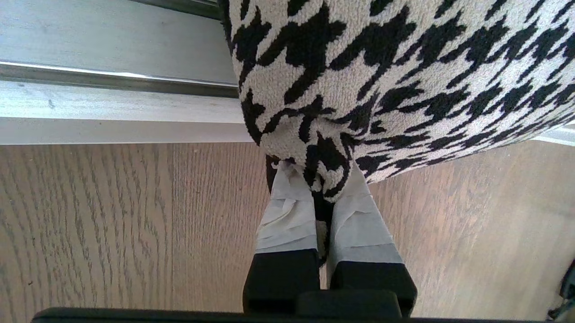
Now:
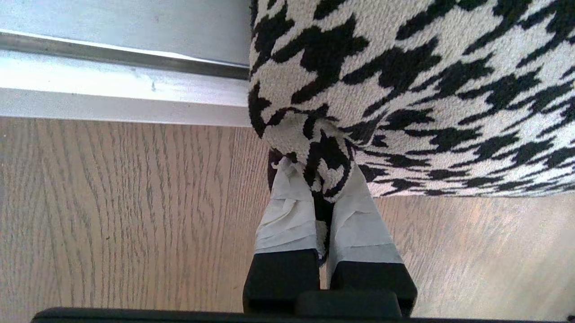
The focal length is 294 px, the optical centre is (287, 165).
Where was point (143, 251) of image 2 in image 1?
[77, 293]
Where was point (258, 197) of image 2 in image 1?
[208, 220]
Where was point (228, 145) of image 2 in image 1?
[167, 167]
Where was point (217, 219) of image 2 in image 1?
[163, 248]
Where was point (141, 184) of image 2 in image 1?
[68, 217]
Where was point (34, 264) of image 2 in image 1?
out of view
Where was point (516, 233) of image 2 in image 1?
[484, 232]
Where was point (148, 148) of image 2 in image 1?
[73, 177]
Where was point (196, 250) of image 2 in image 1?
[143, 286]
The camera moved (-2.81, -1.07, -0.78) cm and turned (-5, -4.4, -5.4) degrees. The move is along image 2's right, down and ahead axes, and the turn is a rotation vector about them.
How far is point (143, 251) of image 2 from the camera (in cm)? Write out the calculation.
Same point in image 1: (77, 293)
Lens distortion: small
Corrected for the turn = (77, 293) rotated by (5, 4.4, 5.4) degrees = (106, 241)
Parallax in x = 106 - 143 = -37 px
Pixels from centre = 106 - 287 = -181 px
Depth = (focal length × move right - pixels from centre × move ahead) / parallax = (294 × (-2.81) - (-181) × (-0.78)) / (-37) = (-826.14 - 141.18) / (-37) = -967.32 / (-37) = 26.1 cm
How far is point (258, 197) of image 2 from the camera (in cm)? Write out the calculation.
Same point in image 1: (208, 220)
Lens distortion: small
Corrected for the turn = (208, 220) rotated by (5, 4.4, 5.4) degrees = (229, 187)
Parallax in x = 229 - 258 = -29 px
Pixels from centre = 229 - 287 = -58 px
Depth = (focal length × move right - pixels from centre × move ahead) / parallax = (294 × (-2.81) - (-58) × (-0.78)) / (-29) = (-826.14 - 45.24) / (-29) = -871.38 / (-29) = 30.0 cm
